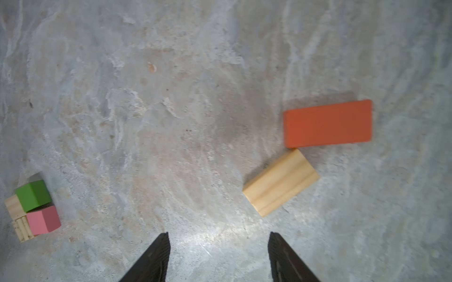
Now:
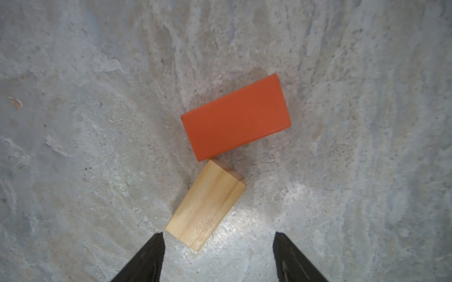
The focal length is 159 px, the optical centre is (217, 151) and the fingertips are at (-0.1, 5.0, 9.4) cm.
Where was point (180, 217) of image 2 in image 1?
[259, 185]
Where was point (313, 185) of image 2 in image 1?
[368, 193]
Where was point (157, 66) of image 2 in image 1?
[271, 69]
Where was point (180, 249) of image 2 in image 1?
[240, 214]
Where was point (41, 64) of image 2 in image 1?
[182, 45]
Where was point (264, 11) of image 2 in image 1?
[369, 52]
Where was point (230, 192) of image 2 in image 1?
[305, 178]
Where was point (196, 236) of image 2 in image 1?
[265, 205]
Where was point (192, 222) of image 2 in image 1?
[266, 193]
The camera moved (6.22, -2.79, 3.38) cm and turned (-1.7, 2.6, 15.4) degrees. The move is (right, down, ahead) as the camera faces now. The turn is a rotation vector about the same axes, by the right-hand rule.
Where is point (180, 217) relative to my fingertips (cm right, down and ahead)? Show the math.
In image 1: (259, 185)
Lens distortion: small
With the camera's turn undone = (259, 185) rotated by (1.7, -2.6, -15.4) degrees = (258, 169)
Disparity in x = 258 - 180 = 78 px
Pixels from centre = 258 - 217 = 41 px
Depth = (focal length · move right - pixels from centre · move ahead) / disparity = (159 · 6.22 - 41 · 3.38) / 78 = (988.98 - 138.58) / 78 = 850.4 / 78 = 10.9 cm
Right of the camera ≈ -2.5 cm
Down from the camera ≈ 4.2 cm
Offset = (right, down, depth) - fingertips = (-2.5, 4.2, 10.9) - (-0.1, 5.0, 9.4) = (-2.4, -0.8, 1.5) cm
Between the fingers? no
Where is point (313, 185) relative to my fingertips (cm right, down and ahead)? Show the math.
In image 1: (368, 193)
Lens distortion: small
With the camera's turn undone = (368, 193) rotated by (1.7, -2.6, -15.4) degrees = (359, 148)
Disparity in x = 359 - 313 = 46 px
Pixels from centre = 359 - 217 = 142 px
Depth = (focal length · move right - pixels from centre · move ahead) / disparity = (159 · 6.22 - 142 · 3.38) / 46 = (988.98 - 479.96) / 46 = 509.02 / 46 = 11.1 cm
Right of the camera ≈ 6.7 cm
Down from the camera ≈ 2.2 cm
Offset = (right, down, depth) - fingertips = (6.7, 2.2, 11.1) - (-0.1, 5.0, 9.4) = (6.8, -2.8, 1.7) cm
Between the fingers? no
